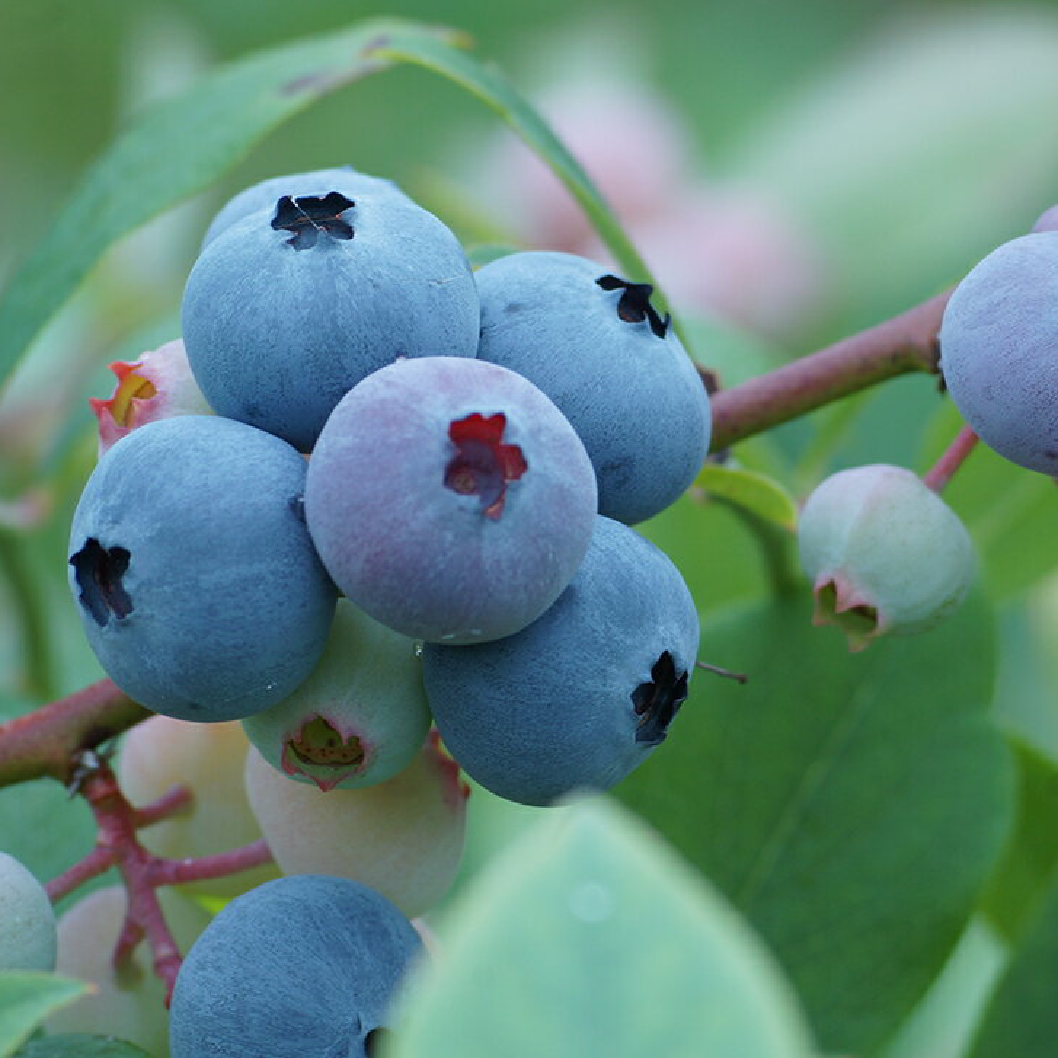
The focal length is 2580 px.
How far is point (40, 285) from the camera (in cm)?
16.8
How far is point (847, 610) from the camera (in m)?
0.133
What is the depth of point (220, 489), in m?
0.116
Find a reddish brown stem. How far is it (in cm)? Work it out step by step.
Pixel: (830, 373)
Edges: (710, 434), (943, 312)
Apparent size = √((943 − 710)² + (434 − 312)²) = 263 px
Real size ≈ 1.4 cm
Depth = focal length × real size / apparent size = 2580 × 1.4 / 263 = 13.7 cm
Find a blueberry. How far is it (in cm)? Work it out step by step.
Pixel: (200, 569)
Edges: (173, 418), (229, 718)
Apparent size = √((229 − 173)² + (718 − 418)²) = 305 px
Real size ≈ 1.4 cm
Depth = focal length × real size / apparent size = 2580 × 1.4 / 305 = 11.8 cm
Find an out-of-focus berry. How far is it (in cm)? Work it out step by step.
Pixel: (368, 828)
Edges: (255, 814), (462, 837)
Apparent size = √((462 − 255)² + (837 − 814)²) = 208 px
Real size ≈ 1.1 cm
Depth = focal length × real size / apparent size = 2580 × 1.1 / 208 = 13.6 cm
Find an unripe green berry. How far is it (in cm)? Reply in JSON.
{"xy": [882, 553], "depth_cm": 13.0}
